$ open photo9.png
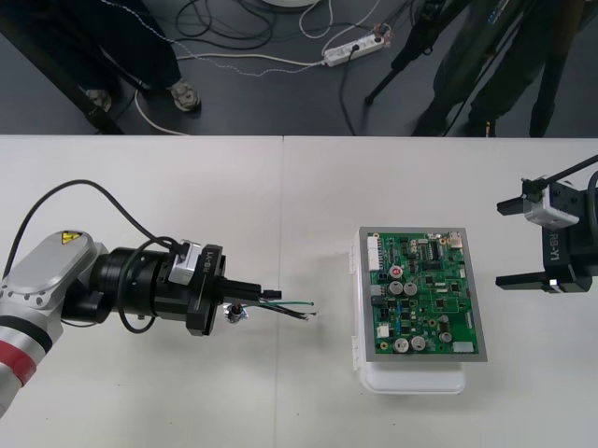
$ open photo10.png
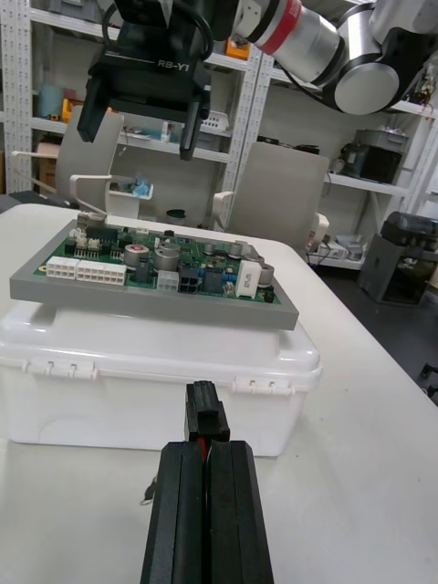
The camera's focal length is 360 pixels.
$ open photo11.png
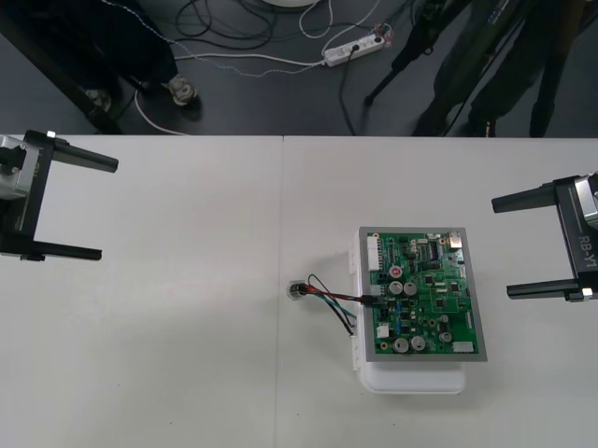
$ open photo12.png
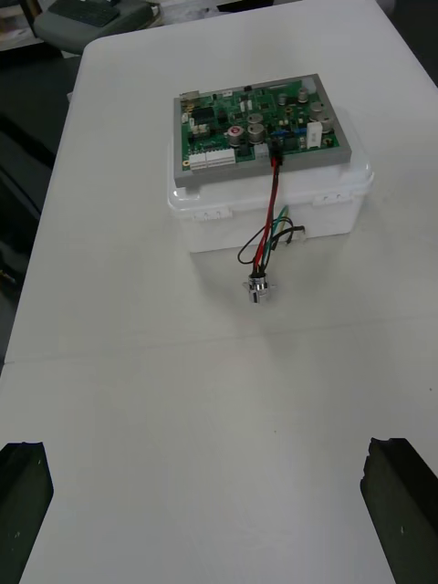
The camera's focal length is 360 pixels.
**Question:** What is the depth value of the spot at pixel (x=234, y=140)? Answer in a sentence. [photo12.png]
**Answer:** The camera is separated from the spot at pixel (x=234, y=140) by 392 millimeters.

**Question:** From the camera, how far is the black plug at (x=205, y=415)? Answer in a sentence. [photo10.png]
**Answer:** Looking through the camera, the black plug at (x=205, y=415) is about 112 millimeters away.

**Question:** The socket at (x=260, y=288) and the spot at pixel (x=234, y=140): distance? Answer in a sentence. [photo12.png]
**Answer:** Going straight from the socket at (x=260, y=288) to the spot at pixel (x=234, y=140) covers 166 millimeters.

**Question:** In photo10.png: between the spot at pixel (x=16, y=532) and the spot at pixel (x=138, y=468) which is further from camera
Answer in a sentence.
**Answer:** Out of the spot at pixel (x=16, y=532) and the spot at pixel (x=138, y=468), the one further from the camera is the spot at pixel (x=138, y=468).

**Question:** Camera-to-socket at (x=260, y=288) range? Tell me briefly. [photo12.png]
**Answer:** The depth of the socket at (x=260, y=288) is 410 millimeters.

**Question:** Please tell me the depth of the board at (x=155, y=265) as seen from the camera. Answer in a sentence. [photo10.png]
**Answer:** The camera is separated from the board at (x=155, y=265) by 267 millimeters.

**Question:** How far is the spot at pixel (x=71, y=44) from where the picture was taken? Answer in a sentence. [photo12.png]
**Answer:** Relative to the camera, the spot at pixel (x=71, y=44) sits at a depth of 1463 millimeters.

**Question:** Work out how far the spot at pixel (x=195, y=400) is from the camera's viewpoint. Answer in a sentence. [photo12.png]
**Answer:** In camera coordinates, the spot at pixel (x=195, y=400) has a depth of 408 millimeters.

